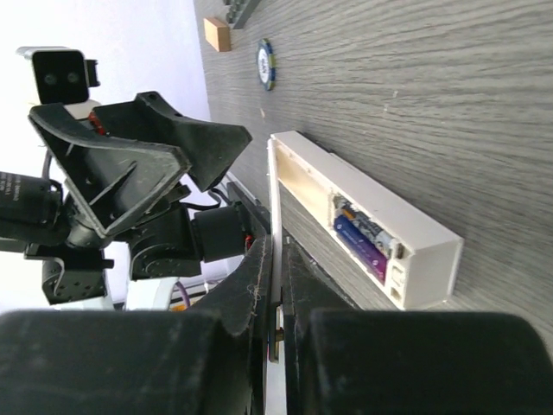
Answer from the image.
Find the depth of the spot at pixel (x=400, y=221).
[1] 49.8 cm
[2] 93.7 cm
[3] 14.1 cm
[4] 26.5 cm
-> 3
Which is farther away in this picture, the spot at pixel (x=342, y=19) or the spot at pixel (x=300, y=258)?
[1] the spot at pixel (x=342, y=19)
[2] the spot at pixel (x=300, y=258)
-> 1
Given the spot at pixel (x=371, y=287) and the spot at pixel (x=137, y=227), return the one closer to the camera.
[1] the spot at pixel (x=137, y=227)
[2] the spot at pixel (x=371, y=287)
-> 2
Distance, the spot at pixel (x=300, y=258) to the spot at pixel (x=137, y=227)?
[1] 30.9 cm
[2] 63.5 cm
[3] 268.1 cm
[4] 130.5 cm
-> 1
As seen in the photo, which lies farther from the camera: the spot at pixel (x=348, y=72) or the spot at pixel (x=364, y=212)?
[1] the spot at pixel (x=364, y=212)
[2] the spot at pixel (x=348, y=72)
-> 2
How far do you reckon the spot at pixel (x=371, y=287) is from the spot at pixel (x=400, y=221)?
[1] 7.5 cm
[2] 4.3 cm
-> 1
